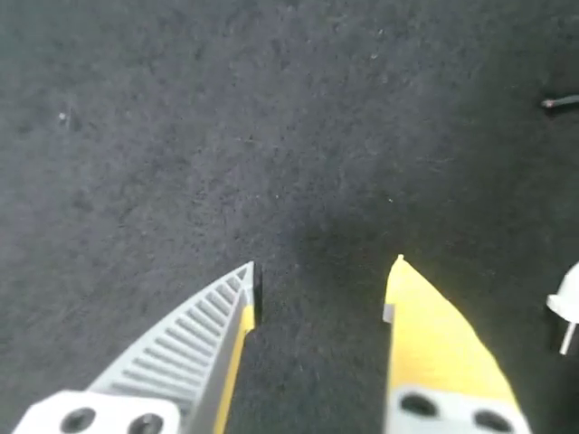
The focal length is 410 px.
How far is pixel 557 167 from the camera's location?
5.55 inches

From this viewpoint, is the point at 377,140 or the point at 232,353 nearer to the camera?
the point at 232,353

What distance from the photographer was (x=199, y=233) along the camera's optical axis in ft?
0.481

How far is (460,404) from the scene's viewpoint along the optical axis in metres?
0.076

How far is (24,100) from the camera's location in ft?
0.448

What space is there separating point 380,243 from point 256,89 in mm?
69

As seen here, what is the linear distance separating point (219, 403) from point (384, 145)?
9.5cm

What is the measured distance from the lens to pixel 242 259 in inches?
5.85

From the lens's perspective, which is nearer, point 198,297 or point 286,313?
point 198,297

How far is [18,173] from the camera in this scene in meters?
0.142

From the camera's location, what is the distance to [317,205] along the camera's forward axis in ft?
0.473

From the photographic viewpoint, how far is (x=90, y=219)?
0.146 meters

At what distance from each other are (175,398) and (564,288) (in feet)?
0.464

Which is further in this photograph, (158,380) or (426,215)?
(426,215)

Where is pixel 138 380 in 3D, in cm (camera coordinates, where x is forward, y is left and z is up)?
(8.2, 2.8, -3.4)

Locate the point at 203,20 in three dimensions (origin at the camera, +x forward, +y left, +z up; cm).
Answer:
(13.1, 2.4, 6.1)

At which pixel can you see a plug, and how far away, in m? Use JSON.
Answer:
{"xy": [565, 312], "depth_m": 0.148}

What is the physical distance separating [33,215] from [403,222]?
131mm
